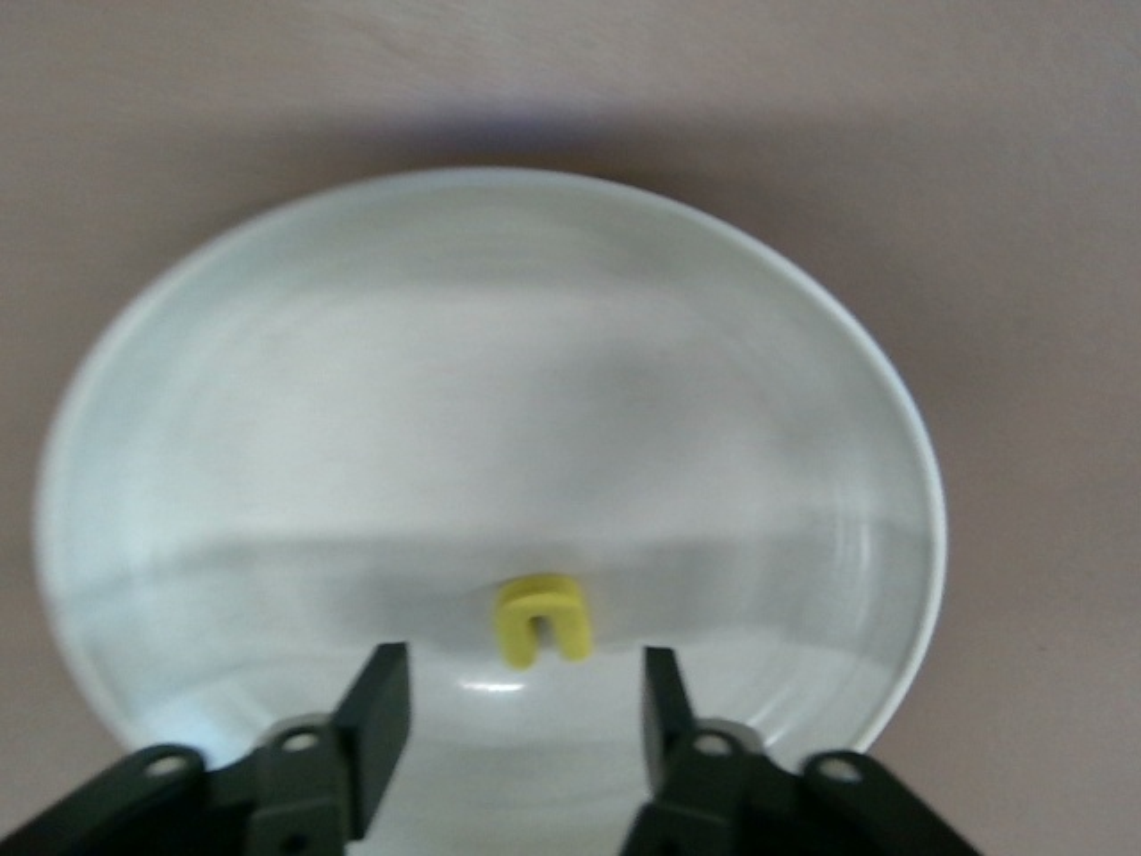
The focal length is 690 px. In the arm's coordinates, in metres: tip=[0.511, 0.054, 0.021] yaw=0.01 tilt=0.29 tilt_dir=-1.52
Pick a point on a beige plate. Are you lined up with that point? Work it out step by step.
Beige plate: at (270, 448)
Spot straight below the gripper: (531, 644)
Gap right in the picture ≈ -0.059 m
Gap up in the picture ≈ 0.054 m
Picture right, in the arm's axes = (cos(yaw), sin(yaw)) = (cos(0.01), sin(0.01)) = (1.000, 0.010)
Picture up, in the arm's axes = (-sin(yaw), cos(yaw)) = (-0.010, 1.000)
Move = gap right · picture right + gap up · picture up = -0.059 · (1.000, 0.010) + 0.054 · (-0.010, 1.000) = (-0.060, 0.053) m
Goal = tip + move = (0.511, 0.054) + (-0.060, 0.053) = (0.451, 0.107) m
Distance to move = √((-0.060)² + 0.053²) = 0.080 m
Lined up (within 0.02 m)? 0.080 ≥ 0.02, so no
